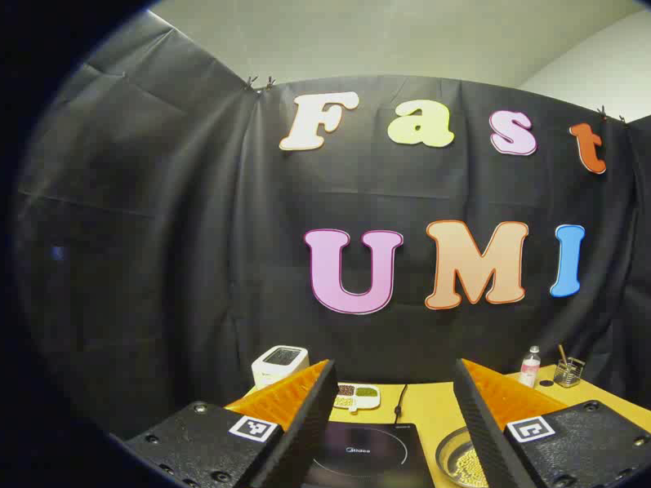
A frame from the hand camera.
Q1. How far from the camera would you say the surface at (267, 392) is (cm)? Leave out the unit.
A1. 10

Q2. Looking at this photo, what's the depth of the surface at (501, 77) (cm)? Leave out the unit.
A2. 108

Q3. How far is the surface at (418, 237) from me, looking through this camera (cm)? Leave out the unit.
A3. 73

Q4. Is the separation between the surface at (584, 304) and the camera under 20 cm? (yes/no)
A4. No.

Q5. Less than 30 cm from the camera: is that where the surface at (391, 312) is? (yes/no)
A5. No.

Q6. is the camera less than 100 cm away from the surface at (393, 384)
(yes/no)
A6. Yes.

